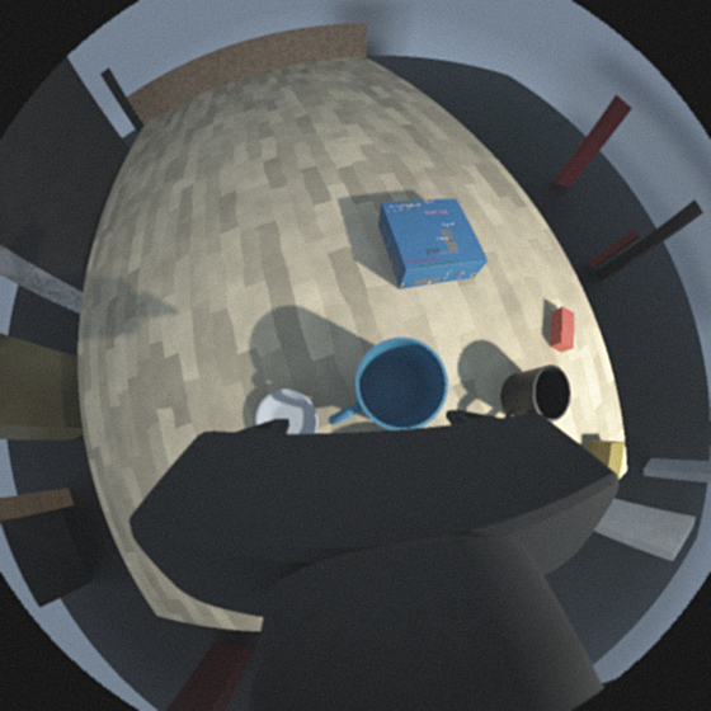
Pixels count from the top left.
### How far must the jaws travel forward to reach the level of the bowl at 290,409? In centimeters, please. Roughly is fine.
17 centimeters.

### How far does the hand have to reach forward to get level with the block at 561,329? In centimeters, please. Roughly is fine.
18 centimeters.

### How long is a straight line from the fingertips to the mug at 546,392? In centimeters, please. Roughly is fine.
31 centimeters.

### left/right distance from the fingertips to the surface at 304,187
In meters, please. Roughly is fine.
0.09 meters to the left.

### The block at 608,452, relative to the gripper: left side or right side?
Right.

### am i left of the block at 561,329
Yes.

